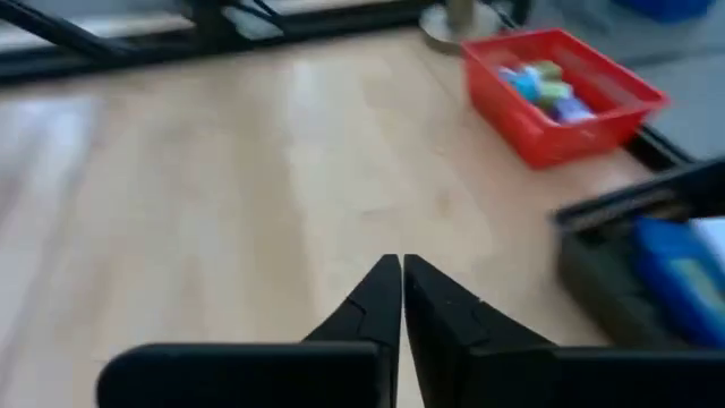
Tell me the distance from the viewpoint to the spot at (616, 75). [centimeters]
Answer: 32.4 cm.
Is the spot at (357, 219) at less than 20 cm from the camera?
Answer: no
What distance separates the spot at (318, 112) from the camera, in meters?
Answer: 0.387 m, roughly.
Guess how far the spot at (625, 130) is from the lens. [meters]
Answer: It's 0.305 m away.
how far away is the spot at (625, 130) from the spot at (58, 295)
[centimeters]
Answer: roughly 45.1 cm
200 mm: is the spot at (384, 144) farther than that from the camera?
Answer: yes
